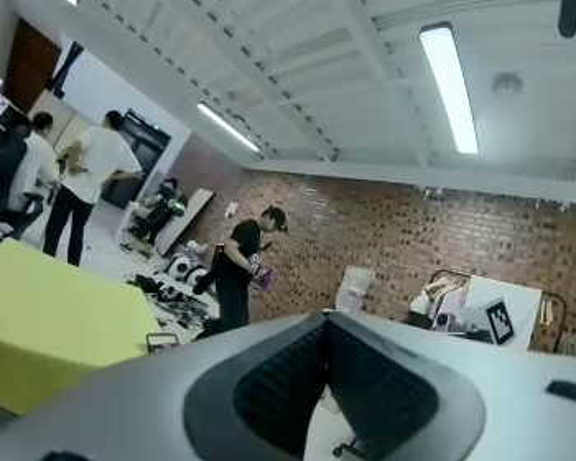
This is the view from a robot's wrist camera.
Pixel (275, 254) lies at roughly 146.2 in from the camera.
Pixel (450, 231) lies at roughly 86.6 in from the camera.
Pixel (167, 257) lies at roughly 202.6 in from the camera.
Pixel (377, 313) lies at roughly 96.1 in from the camera.
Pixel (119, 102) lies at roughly 223.5 in from the camera.
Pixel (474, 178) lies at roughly 84.5 in from the camera.
